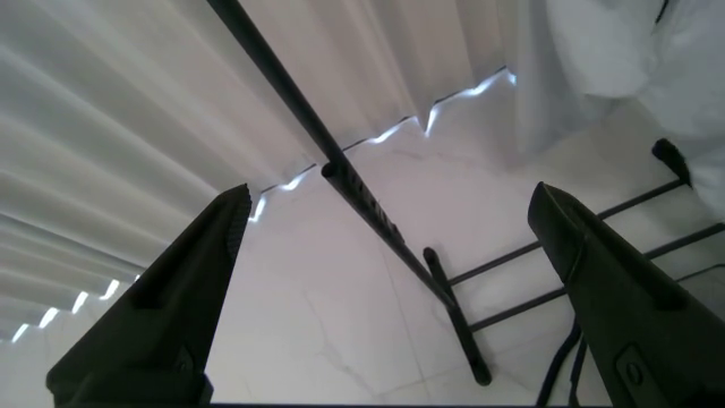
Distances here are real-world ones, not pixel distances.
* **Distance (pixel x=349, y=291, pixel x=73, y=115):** 96.0 cm
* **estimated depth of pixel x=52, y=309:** 173.1 cm
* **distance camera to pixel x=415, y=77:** 128.5 cm
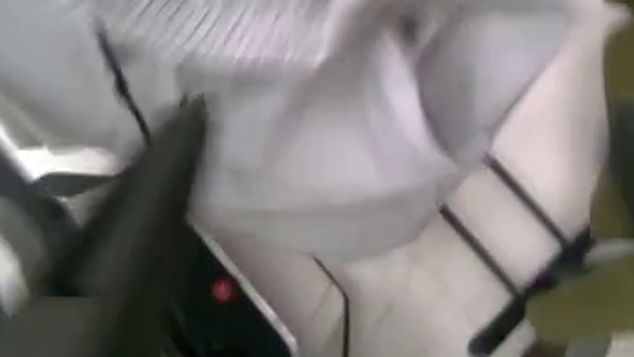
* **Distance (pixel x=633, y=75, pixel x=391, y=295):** 61.9 cm
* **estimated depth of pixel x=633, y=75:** 63.5 cm
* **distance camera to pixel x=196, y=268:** 84.5 cm
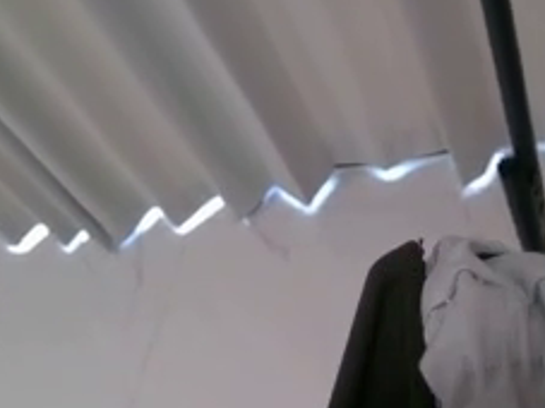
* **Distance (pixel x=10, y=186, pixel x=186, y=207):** 40.9 cm
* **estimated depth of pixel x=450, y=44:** 147.0 cm
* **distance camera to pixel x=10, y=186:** 192.6 cm
